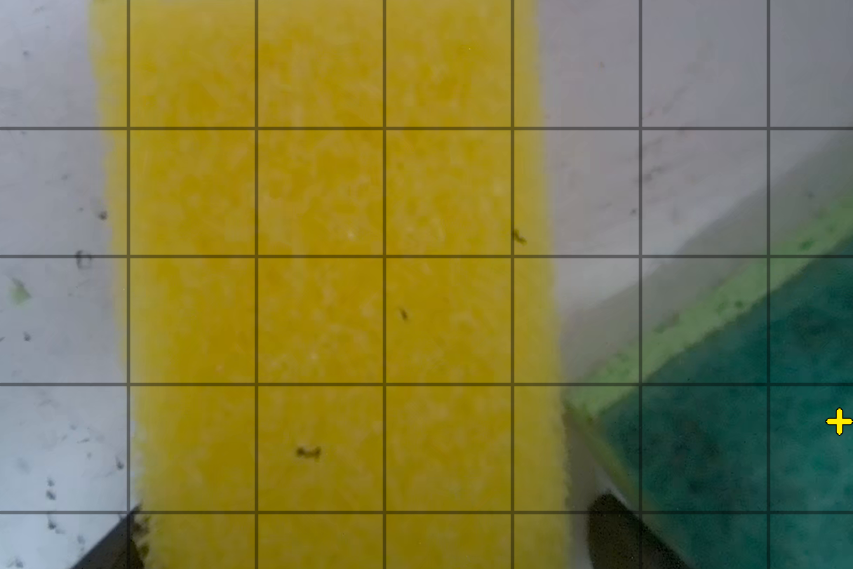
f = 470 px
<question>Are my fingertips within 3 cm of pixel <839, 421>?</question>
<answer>no</answer>
